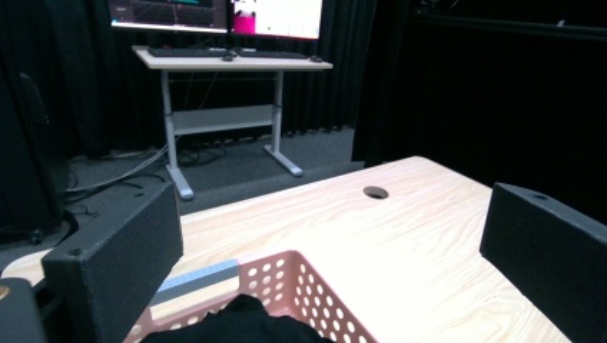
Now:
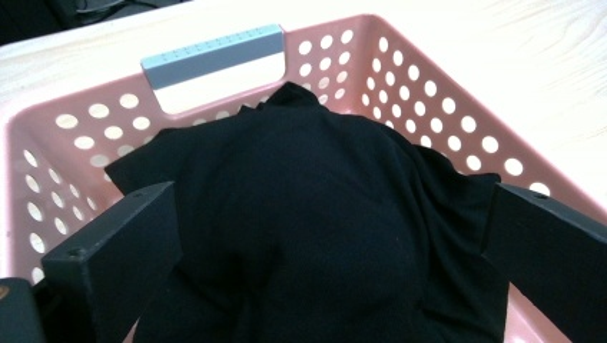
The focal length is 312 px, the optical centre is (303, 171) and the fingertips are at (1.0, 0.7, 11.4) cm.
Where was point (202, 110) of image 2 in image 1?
[179, 317]
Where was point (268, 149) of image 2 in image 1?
out of view
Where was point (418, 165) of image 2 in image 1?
out of view
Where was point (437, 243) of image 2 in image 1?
out of view
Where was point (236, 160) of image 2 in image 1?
out of view
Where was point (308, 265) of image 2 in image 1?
out of view
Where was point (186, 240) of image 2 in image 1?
out of view
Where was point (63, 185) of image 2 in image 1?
out of view
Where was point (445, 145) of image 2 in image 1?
[343, 339]
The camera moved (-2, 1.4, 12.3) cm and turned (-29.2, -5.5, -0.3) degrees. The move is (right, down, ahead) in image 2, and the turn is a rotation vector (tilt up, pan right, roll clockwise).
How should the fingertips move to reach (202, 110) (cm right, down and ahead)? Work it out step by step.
Match in image 1: (179, 317)
Lens distortion: small, but the shift is too small to rely on once the turn is undone
Depth ≈ 19.0 cm
Right of the camera = (x − centre x) × depth / focal length = (202 − 303) × 19.0 / 312 = -6.2 cm
Down from the camera = (y − centre y) × depth / focal length = (110 − 171) × 19.0 / 312 = -3.7 cm
From the fingertips = (right, down, depth) − fingertips = (-6.2, -3.7, 19.0) − (1.0, 0.7, 11.4) = (-7.2, -4.4, 7.6) cm
Would closing now pinch that exact spot? no
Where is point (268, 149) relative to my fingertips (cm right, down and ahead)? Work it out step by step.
Match in image 1: out of view, so can't triangulate
Depth ≈ 16.2 cm
Right of the camera = (x − centre x) × depth / focal length = (268 − 303) × 16.2 / 312 = -1.8 cm
Down from the camera = (y − centre y) × depth / focal length = (149 − 171) × 16.2 / 312 = -1.1 cm
From the fingertips = (right, down, depth) − fingertips = (-1.8, -1.1, 16.2) − (1.0, 0.7, 11.4) = (-2.8, -1.8, 4.8) cm
Would closing now pinch that exact spot? no
